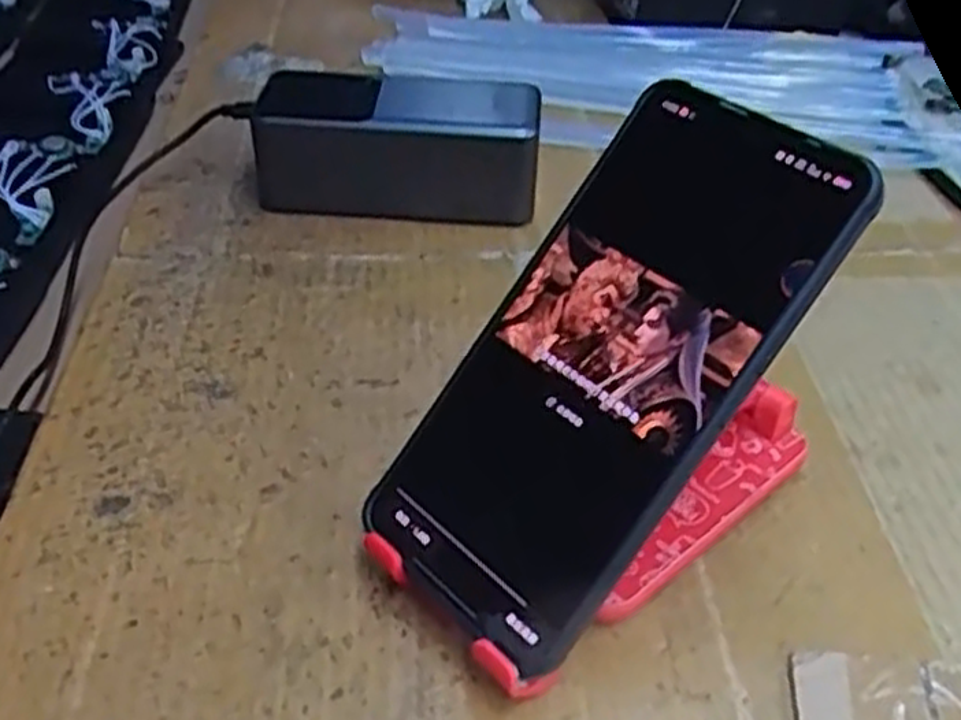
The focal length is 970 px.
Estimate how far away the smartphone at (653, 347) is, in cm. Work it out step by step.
Edge pixels: (782, 122), (440, 605)
Physical size parallel to the image plane: about 16.5 cm
Size in pixels = sqrt((782 - 440)^2 + (605 - 122)^2) = 592 px
Depth = focal length * physical size / size in pixels = 970 * 16.5 / 592 = 27.0 cm
